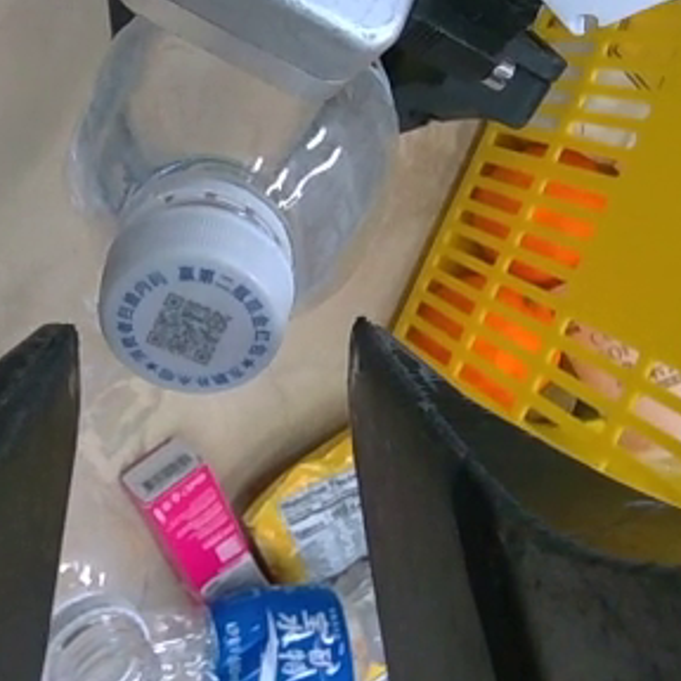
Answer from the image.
<question>For the pink box at <171, 488> to come late in a sideways sweep across the picture, which side should the sweep start on, left or right?</question>
<answer>right</answer>
<question>If the gripper always grabs whichever remaining object is closest to the camera, would it grab the yellow snack packet at <303, 523> earlier than the bottle at <235, 183>?</question>
<answer>no</answer>
<question>Tearing strips off a print of this image starting at its bottom, which of the yellow snack packet at <303, 523> or the bottle at <235, 183> is torn away first?</question>
<answer>the yellow snack packet</answer>
<question>With two side-by-side cameras at this spot, which would have the smaller pixel offset between views: the yellow snack packet at <303, 523> or the bottle at <235, 183>?</question>
<answer>the yellow snack packet</answer>
<question>In an upside-down mirrored copy of this picture, flipped only top to bottom, which half holds the bottle at <235, 183>: right or left?</question>
<answer>left</answer>
<question>Picture a shutter sliding down over the image from the top. Which gets covered first: the bottle at <235, 183> or the yellow snack packet at <303, 523>?</question>
<answer>the bottle</answer>
